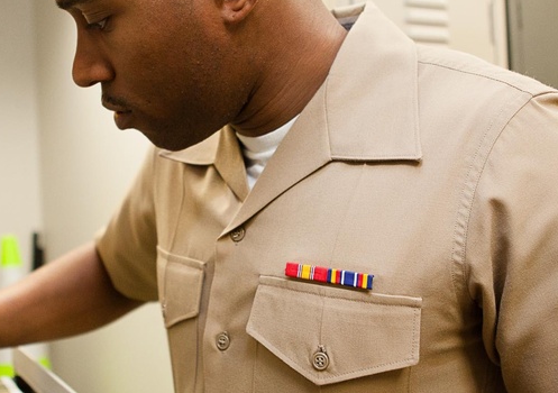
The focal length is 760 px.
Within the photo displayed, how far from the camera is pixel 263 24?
90 centimetres

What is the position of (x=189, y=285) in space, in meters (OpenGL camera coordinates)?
(-0.12, -0.12, -1.00)

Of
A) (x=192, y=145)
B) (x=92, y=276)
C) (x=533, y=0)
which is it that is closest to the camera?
(x=192, y=145)

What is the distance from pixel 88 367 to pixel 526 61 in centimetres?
200

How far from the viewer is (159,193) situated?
1.16 m

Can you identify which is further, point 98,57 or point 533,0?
point 533,0

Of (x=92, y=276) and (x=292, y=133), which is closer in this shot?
(x=292, y=133)

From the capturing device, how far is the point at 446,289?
31.3 inches

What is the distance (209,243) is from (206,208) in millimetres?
52

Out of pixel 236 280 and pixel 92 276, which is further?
pixel 92 276

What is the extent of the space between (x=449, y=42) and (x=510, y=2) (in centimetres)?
20

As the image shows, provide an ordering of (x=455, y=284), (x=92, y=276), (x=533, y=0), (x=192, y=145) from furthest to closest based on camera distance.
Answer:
(x=533, y=0) → (x=92, y=276) → (x=192, y=145) → (x=455, y=284)

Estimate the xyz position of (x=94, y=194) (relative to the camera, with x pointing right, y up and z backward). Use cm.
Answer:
(-66, 1, -268)

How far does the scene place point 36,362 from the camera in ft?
3.79

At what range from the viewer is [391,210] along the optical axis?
84 centimetres

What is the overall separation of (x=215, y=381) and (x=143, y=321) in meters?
1.45

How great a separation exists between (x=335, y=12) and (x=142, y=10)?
1.12 ft

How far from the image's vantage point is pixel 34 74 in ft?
11.5

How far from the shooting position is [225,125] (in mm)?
942

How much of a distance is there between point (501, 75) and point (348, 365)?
36 centimetres

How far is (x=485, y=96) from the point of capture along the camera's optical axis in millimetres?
842

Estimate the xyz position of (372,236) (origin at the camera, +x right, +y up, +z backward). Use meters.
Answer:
(0.10, -0.04, -0.84)

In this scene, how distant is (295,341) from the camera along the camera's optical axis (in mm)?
863
